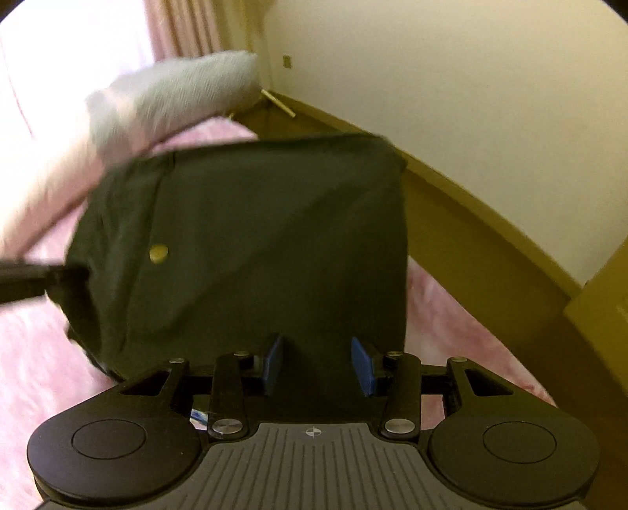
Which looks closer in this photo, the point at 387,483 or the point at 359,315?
the point at 387,483

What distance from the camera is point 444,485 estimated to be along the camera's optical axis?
36mm

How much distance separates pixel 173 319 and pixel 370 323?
0.101 m

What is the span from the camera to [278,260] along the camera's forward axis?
149mm

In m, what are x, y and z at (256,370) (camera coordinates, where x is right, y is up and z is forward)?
(-0.017, -0.031, 0.085)

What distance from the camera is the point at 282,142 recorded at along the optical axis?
7.82 inches

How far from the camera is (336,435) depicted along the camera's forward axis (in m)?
0.052

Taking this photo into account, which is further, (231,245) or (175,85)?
(175,85)

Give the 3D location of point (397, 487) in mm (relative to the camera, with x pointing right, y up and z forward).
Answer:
(15, -37, 38)

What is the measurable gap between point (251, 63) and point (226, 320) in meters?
0.506

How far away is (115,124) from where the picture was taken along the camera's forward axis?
33.0 centimetres

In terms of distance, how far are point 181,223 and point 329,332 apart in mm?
114

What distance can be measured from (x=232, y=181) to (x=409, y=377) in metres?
0.162

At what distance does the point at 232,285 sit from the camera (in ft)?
0.479

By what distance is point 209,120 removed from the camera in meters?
0.437

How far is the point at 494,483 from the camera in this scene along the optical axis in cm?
3.3

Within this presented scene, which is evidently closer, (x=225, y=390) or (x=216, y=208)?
(x=225, y=390)
